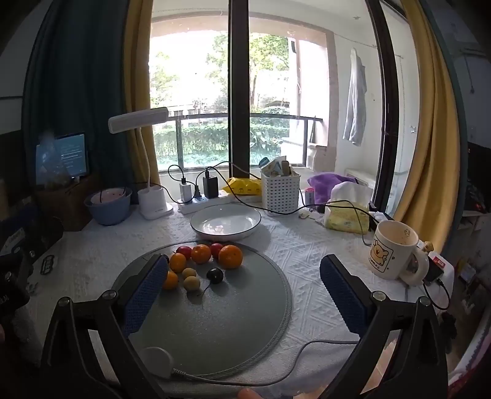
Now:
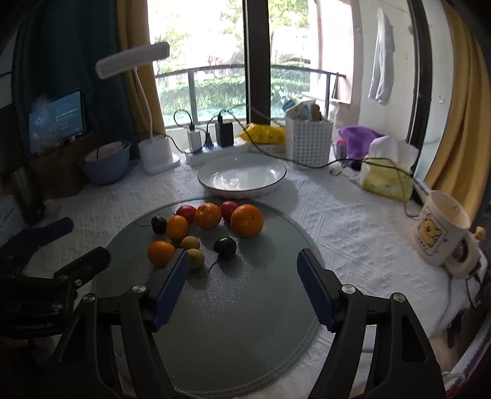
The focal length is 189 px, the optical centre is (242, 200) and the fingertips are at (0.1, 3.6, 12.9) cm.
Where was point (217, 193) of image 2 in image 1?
[206, 237]
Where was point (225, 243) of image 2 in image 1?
[215, 272]
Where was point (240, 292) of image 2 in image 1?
[227, 305]
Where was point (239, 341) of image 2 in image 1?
[227, 338]
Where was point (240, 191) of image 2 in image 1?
[224, 236]
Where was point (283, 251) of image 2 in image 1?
[258, 277]
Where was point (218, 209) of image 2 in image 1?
[209, 249]
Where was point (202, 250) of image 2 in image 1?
[198, 277]
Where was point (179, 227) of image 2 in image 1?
[180, 262]
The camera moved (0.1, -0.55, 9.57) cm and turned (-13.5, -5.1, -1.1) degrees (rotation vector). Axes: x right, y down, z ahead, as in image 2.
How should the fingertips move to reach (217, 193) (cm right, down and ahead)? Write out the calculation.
In image 1: (206, 237)
Lens distortion: small
Without the rotation = (206, 237) rotated by (13.5, 5.1, 1.1) degrees = (223, 191)
Shift in x = 223 - 217 = 6 px, too small to triangulate
Depth by eye ≈ 32.3 cm
Right of the camera = (x - centre x) * depth / focal length = (217 - 242) * 32.3 / 189 = -4.3 cm
Down from the camera = (y - centre y) * depth / focal length = (193 - 200) * 32.3 / 189 = -1.2 cm
From the fingertips = (right, down, depth) - fingertips = (-4.3, -1.2, 32.3) - (0.1, 3.6, 12.9) = (-4.4, -4.8, 19.4) cm
Would the fingertips close on that exact spot? no
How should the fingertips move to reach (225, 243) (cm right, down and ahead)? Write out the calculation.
In image 1: (215, 272)
Lens distortion: too large to triangulate
Depth by eye ≈ 22.4 cm
Right of the camera = (x - centre x) * depth / focal length = (225 - 242) * 22.4 / 189 = -2.0 cm
Down from the camera = (y - centre y) * depth / focal length = (243 - 200) * 22.4 / 189 = 5.1 cm
From the fingertips = (right, down, depth) - fingertips = (-2.0, 5.1, 22.4) - (0.1, 3.6, 12.9) = (-2.1, 1.5, 9.5) cm
Would the fingertips close on that exact spot? no
